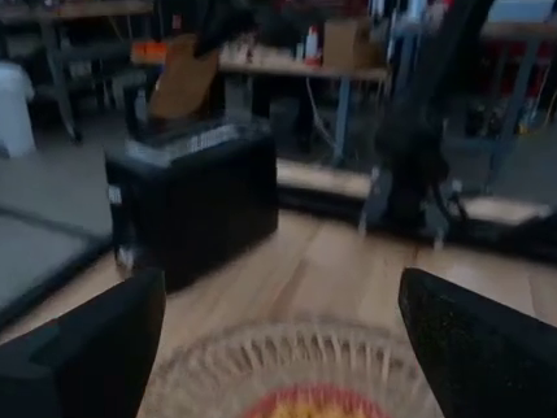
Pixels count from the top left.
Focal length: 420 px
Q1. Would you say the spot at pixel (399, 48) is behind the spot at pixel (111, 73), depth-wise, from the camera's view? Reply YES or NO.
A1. NO.

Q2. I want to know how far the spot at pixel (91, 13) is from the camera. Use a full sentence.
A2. In camera coordinates, the spot at pixel (91, 13) has a depth of 3.58 m.

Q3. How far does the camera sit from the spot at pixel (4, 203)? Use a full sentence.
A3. In this image, the depth of the spot at pixel (4, 203) is roughly 2.51 m.

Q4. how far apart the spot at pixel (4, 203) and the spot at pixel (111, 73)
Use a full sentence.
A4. A straight line from the spot at pixel (4, 203) to the spot at pixel (111, 73) would be 1.86 m long.

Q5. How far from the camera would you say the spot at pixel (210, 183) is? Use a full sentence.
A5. In this image, the depth of the spot at pixel (210, 183) is roughly 0.50 m.

